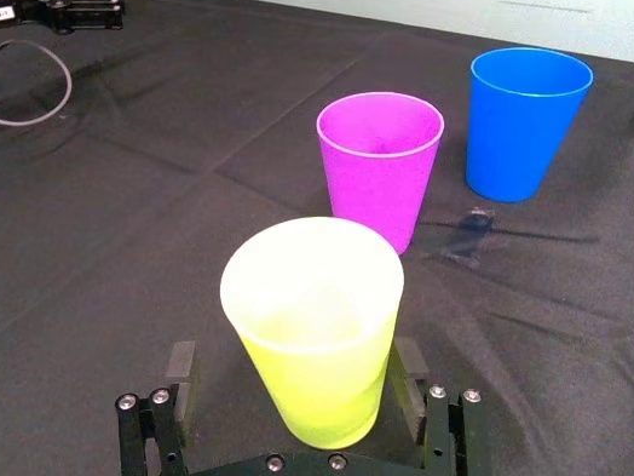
Checking: how far is the blue cup @ x=529, y=128 from my camera right now? (Unit: cm) A rough figure will do. Format: JSON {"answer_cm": 26}
If you measured the blue cup @ x=529, y=128 with a tape, what would you get along its longest side? (Unit: cm) A rough figure will do. Format: JSON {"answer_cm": 9}
